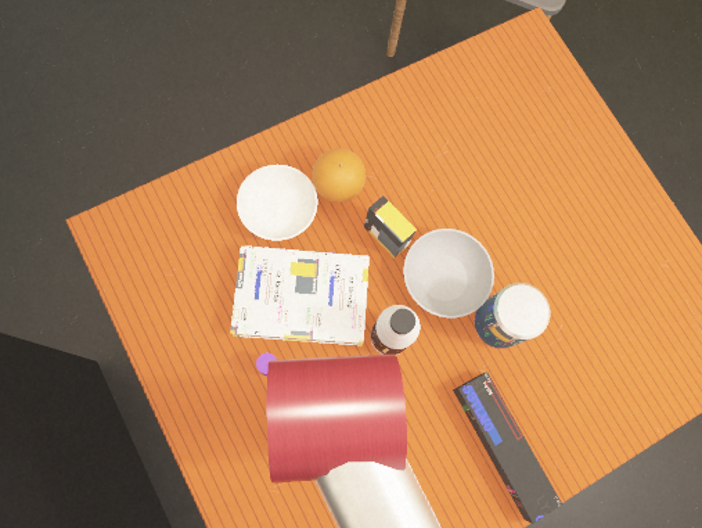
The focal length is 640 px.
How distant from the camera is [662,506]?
174.1cm

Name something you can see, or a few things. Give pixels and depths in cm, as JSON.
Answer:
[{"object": "can", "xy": [513, 316], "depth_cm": 80.4}, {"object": "bowl", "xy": [449, 273], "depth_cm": 92.3}, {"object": "bottle", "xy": [395, 330], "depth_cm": 76.0}]

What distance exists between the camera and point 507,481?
83.7cm

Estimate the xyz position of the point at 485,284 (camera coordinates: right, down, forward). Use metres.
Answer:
(0.191, 0.029, 0.900)

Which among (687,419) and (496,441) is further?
(687,419)

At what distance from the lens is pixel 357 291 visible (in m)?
0.88

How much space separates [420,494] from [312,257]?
18.12 inches

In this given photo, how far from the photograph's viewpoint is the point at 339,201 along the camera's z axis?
909 mm

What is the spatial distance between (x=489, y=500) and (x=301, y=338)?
1.093ft

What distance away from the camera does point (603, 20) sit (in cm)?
211.6

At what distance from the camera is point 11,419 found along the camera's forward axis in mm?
1080

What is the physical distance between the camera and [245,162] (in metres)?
0.95

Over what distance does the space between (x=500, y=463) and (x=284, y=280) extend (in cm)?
37.6

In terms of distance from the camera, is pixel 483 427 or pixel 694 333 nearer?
pixel 483 427

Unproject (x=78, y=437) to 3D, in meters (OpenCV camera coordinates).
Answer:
(-0.561, 0.356, 1.334)

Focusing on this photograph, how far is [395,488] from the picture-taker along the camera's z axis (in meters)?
0.47

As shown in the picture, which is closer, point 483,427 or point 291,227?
point 483,427

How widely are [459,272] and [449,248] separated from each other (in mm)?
37
